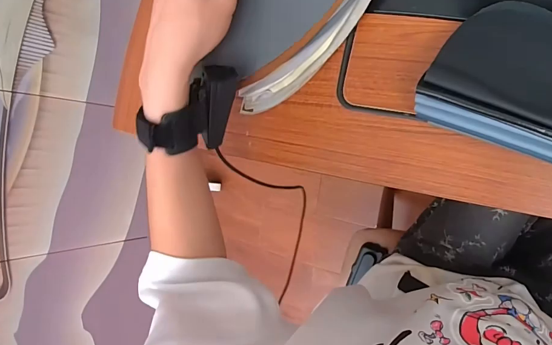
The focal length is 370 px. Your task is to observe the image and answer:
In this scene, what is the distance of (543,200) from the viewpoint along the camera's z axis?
9.91 inches

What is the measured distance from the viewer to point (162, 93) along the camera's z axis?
0.259 m

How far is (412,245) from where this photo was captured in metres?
0.496

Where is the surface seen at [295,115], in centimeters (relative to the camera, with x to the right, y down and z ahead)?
(1.9, -5.7, 37.3)

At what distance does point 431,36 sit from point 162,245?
12.37 inches

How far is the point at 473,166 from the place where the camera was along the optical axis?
0.286 meters

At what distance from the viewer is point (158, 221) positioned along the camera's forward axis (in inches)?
12.53

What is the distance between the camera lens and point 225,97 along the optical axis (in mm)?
316

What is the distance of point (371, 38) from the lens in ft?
1.112

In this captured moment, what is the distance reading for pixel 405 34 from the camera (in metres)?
0.324

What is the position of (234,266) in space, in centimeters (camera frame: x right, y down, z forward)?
(-4.2, 8.6, 34.3)

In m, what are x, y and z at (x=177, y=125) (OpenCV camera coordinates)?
(-0.075, -0.034, 0.270)

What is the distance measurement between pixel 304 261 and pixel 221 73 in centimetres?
97.0

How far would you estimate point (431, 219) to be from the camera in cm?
49.4
